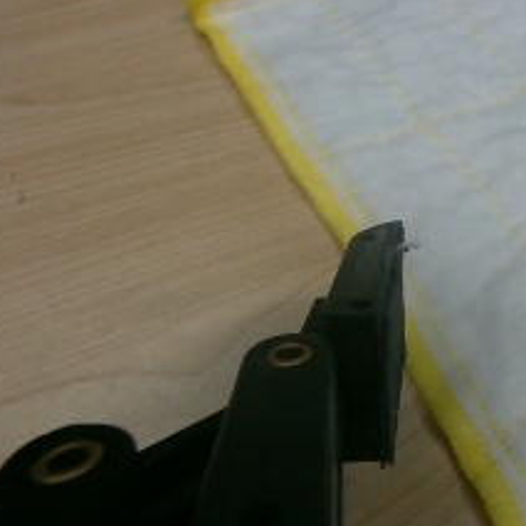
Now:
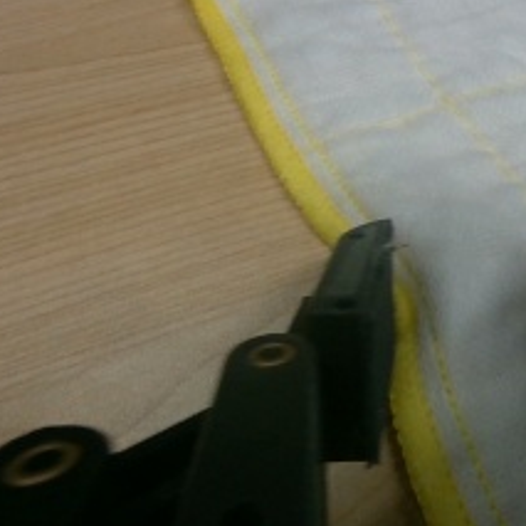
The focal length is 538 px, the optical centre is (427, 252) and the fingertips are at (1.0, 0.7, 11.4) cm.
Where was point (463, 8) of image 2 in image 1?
[427, 52]
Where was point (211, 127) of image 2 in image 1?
[240, 144]
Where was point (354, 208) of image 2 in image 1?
[356, 208]
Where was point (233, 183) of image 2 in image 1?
[263, 187]
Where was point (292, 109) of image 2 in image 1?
[302, 128]
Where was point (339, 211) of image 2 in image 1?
[345, 209]
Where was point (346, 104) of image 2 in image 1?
[344, 125]
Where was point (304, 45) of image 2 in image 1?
[307, 78]
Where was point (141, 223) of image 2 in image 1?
[194, 218]
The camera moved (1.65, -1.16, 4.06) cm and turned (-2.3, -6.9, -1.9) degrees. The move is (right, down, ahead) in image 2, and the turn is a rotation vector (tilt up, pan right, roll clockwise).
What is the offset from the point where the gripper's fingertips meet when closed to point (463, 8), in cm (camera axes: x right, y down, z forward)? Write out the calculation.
Same point in image 1: (427, 52)
Lens distortion: small
With the camera's turn undone = (427, 52) rotated by (2.3, 6.9, 1.9) degrees = (500, 26)
Disparity in x = 500 - 463 = 37 px
Pixels from centre = 500 - 427 = 73 px
Depth = (focal length × move right - pixels from centre × move ahead) / disparity = (538 × 1.65 - 73 × 4.06) / 37 = (887.7 - 296.38) / 37 = 591.32 / 37 = 16.0 cm
Right of the camera = (x - centre x) × depth / focal length = (463 - 427) × 16.0 / 538 = 1.1 cm
Down from the camera = (y - centre y) × depth / focal length = (8 - 252) × 16.0 / 538 = -7.3 cm
From the fingertips = (right, down, depth) - fingertips = (1.1, -7.3, 16.0) - (1.0, 0.7, 11.4) = (0.1, -8.0, 4.6) cm
Would closing now pinch that exact spot? no
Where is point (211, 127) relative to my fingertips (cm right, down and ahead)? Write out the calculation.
Same point in image 1: (240, 144)
Lens distortion: small
With the camera's turn undone = (240, 144) rotated by (2.3, 6.9, 1.9) degrees = (313, 120)
Disparity in x = 313 - 211 = 102 px
Pixels from centre = 313 - 427 = -114 px
Depth = (focal length × move right - pixels from centre × move ahead) / disparity = (538 × 1.65 - (-114) × 4.06) / 102 = (887.7 - (-462.84)) / 102 = 1350.54 / 102 = 13.2 cm
Right of the camera = (x - centre x) × depth / focal length = (211 - 427) × 13.2 / 538 = -5.3 cm
Down from the camera = (y - centre y) × depth / focal length = (127 - 252) × 13.2 / 538 = -3.1 cm
From the fingertips = (right, down, depth) - fingertips = (-5.3, -3.1, 13.2) - (1.0, 0.7, 11.4) = (-6.3, -3.8, 1.8) cm
Would closing now pinch that exact spot? no
